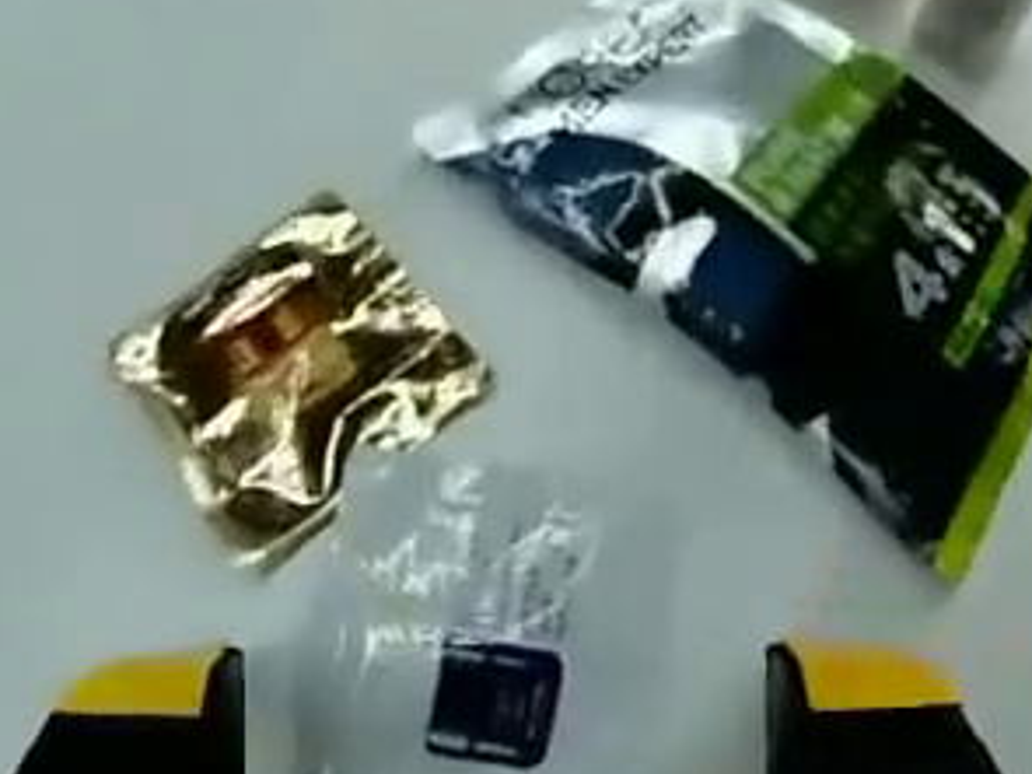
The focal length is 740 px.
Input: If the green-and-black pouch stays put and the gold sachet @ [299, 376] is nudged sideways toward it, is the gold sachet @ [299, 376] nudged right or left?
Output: right
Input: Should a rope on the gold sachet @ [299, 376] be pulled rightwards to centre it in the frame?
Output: yes
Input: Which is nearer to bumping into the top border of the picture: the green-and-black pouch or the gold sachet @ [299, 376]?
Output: the green-and-black pouch
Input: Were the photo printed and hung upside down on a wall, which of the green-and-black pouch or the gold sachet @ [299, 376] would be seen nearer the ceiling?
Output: the gold sachet
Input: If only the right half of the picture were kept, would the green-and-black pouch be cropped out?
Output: no
